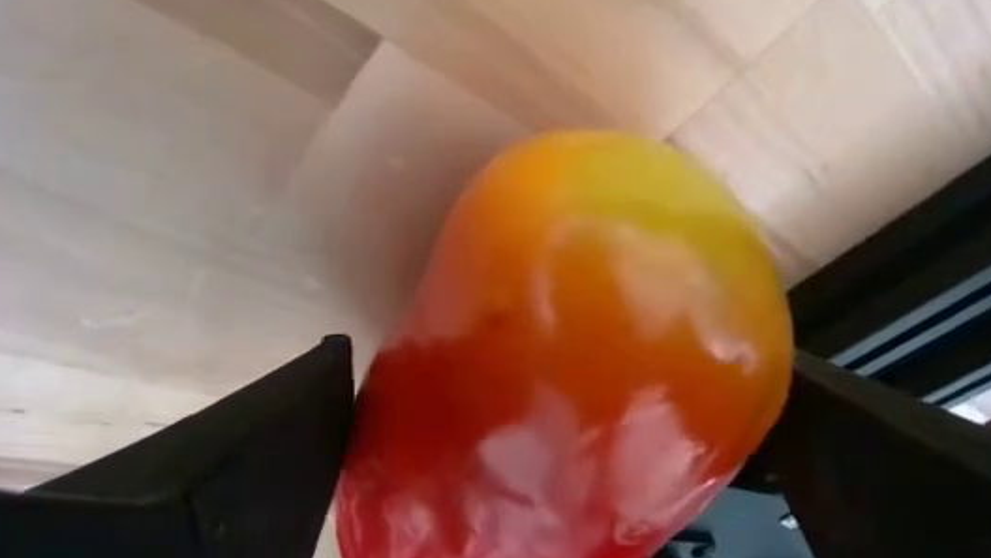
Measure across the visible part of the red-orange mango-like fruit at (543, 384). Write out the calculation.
Physical size: about 5.2 cm
Edge pixels: (411, 316), (728, 480)
Size in pixels = sqrt((728 - 411)^2 + (480 - 316)^2) = 357 px
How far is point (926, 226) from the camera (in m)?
0.134
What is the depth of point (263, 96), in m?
0.088
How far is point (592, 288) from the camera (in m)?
0.074
